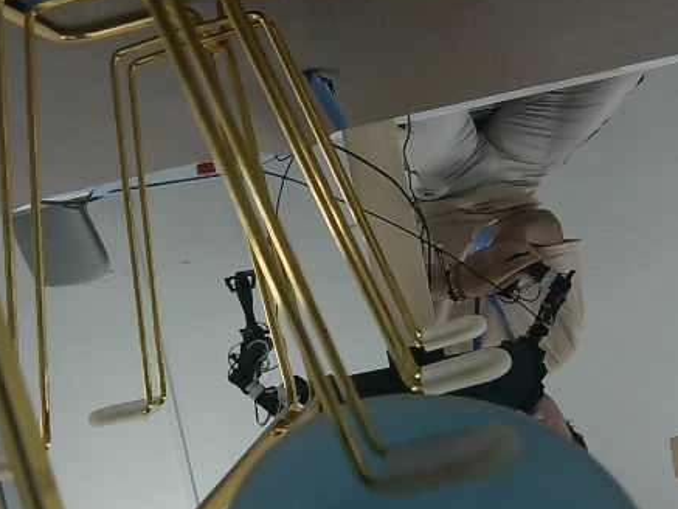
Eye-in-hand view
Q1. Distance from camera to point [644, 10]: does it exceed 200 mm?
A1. yes

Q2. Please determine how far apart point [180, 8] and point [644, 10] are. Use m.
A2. 0.394 m

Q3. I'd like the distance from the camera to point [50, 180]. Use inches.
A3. 24.0 in

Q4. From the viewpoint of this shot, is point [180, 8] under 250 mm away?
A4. yes

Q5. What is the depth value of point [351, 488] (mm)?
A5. 172 mm

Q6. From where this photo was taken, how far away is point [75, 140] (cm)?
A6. 48.9 cm

